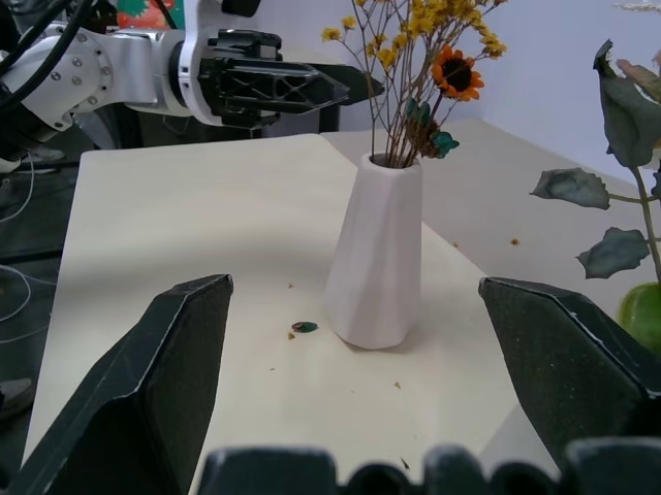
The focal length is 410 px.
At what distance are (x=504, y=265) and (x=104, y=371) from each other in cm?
44.4

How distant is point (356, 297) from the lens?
0.972 feet

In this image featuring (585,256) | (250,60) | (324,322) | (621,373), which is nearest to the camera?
(621,373)

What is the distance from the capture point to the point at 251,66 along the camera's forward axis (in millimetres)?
247

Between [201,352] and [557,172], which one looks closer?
[201,352]

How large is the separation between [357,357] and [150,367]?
27.4 centimetres

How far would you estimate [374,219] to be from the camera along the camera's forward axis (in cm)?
27.0

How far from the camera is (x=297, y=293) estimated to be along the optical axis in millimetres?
379

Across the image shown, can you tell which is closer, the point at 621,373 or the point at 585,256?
the point at 621,373

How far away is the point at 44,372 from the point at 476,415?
310 mm

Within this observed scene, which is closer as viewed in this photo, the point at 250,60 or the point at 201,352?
the point at 201,352

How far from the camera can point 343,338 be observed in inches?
12.44

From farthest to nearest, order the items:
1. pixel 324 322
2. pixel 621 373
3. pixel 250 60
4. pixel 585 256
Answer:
pixel 324 322 → pixel 250 60 → pixel 585 256 → pixel 621 373

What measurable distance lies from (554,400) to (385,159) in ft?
0.72

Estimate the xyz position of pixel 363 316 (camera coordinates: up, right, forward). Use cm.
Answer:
(-5.1, 2.8, 30.0)

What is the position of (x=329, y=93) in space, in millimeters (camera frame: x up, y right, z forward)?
(95, 3, 252)

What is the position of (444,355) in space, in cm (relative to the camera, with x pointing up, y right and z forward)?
(-8.8, 9.7, 33.1)

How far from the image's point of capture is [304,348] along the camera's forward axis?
32.5 centimetres

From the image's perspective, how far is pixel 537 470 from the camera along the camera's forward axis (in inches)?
2.00

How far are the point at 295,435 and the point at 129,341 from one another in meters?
0.22

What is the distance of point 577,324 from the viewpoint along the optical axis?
69 mm

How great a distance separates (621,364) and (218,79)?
0.830 feet

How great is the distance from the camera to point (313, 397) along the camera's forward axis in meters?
0.29
